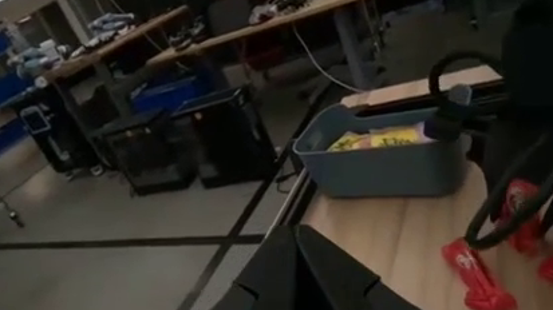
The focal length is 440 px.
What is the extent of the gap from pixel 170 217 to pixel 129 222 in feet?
1.135

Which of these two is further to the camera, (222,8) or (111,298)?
(222,8)

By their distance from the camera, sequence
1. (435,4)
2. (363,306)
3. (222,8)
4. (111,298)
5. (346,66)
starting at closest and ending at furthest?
(363,306)
(111,298)
(222,8)
(346,66)
(435,4)

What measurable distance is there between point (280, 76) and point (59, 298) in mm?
2701

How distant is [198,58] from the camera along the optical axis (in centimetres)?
348.4

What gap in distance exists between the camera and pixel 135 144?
2857 mm

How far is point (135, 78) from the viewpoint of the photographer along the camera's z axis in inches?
137.39

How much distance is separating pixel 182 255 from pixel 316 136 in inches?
68.09

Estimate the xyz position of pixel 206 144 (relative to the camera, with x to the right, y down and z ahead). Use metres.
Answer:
(-0.426, -0.059, 2.610)

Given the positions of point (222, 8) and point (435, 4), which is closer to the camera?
point (222, 8)

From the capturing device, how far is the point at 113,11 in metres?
4.523

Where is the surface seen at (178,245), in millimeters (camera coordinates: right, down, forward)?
(-527, 486, 2281)

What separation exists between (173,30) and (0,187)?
2518mm

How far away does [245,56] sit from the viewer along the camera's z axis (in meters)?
3.818

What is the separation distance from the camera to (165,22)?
11.541ft

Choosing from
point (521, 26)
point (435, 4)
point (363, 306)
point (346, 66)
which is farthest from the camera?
point (435, 4)

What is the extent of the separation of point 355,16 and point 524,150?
280.6 centimetres

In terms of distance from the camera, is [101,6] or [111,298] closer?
[111,298]

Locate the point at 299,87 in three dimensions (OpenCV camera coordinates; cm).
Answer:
(18.2, -56.3, 368.1)

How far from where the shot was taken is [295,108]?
10.714 ft

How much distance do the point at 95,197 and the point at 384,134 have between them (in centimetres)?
325.1

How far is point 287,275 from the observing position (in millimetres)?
76

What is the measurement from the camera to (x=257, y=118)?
2.597 metres
